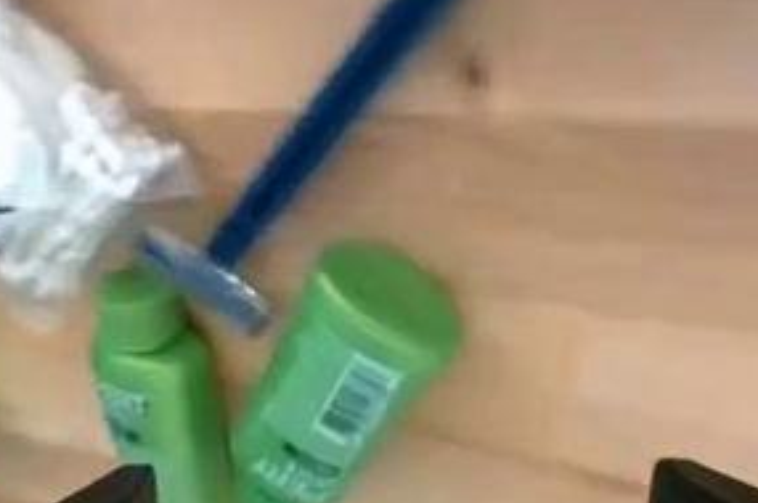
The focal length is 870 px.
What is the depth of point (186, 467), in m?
0.262
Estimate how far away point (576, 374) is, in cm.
20.4
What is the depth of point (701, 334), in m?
0.183
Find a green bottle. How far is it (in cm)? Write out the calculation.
Location: (372, 340)
Endpoints: (274, 360), (392, 419)
Size in pixels = √((392 − 274)² + (419 − 360)²) = 132 px
Real size ≈ 3.0 cm
Distance from the camera = focal length × real size ÷ size in pixels = 870 × 3.0 ÷ 132 = 19.8 cm
